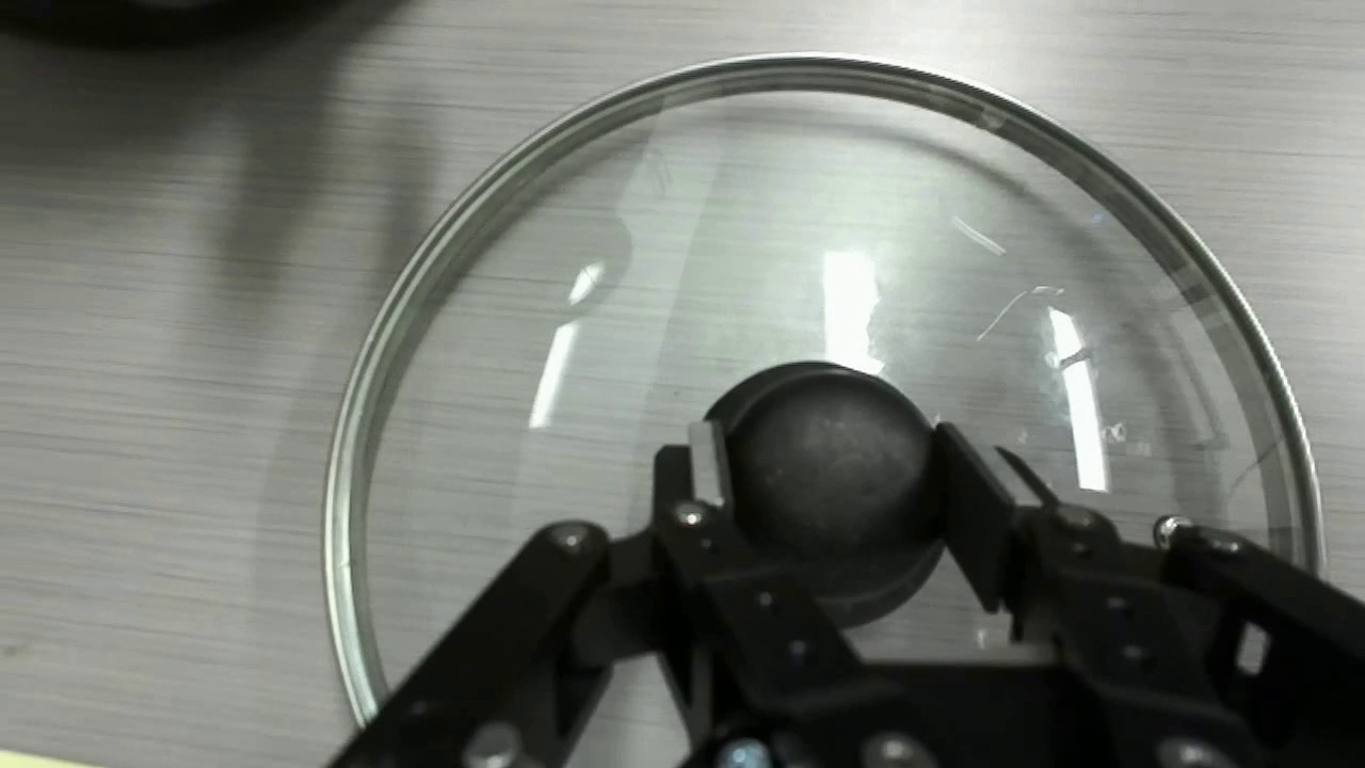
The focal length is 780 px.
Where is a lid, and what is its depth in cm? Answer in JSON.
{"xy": [803, 206], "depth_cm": 23.9}
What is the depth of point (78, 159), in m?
0.27
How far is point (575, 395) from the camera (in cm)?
23.5
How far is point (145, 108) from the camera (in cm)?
26.8
